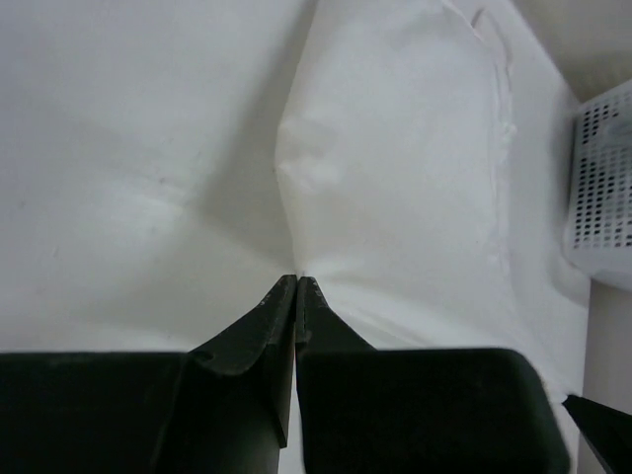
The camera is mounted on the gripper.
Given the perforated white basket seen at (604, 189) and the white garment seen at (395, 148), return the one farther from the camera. the perforated white basket
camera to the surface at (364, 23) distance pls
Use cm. ~32.4 centimetres
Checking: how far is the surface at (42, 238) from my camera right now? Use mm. ~186 millimetres
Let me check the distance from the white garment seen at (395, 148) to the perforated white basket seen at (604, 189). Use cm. ~43.6 centimetres
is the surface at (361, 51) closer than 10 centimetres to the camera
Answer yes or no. no
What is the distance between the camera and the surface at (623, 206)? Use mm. ~546 millimetres
